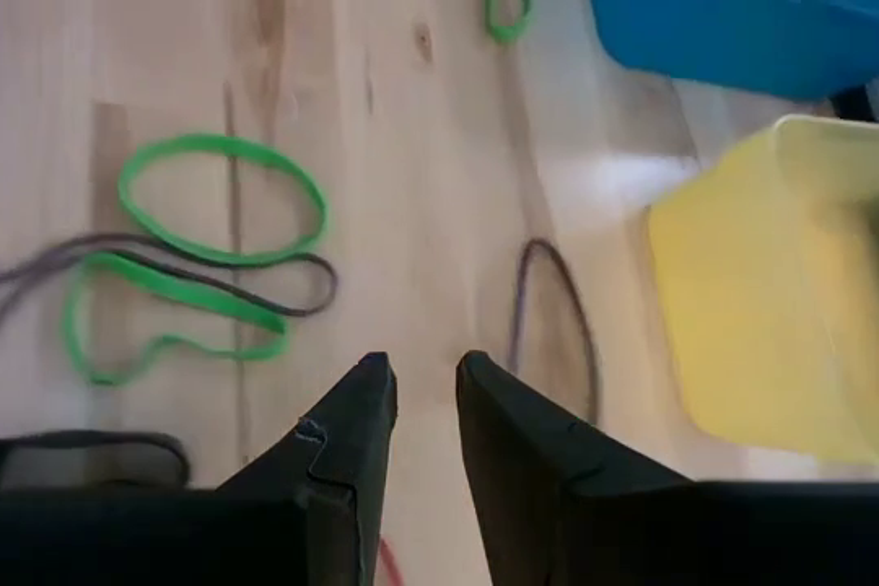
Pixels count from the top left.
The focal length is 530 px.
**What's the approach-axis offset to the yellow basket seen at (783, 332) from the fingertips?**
Approximately 7.0 centimetres.

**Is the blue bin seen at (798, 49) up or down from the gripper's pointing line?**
Up.

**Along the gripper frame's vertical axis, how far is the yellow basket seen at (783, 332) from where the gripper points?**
2.3 centimetres down.

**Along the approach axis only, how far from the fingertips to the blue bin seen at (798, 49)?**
Approximately 18.3 centimetres.

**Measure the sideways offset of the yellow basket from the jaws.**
12.9 centimetres to the right.

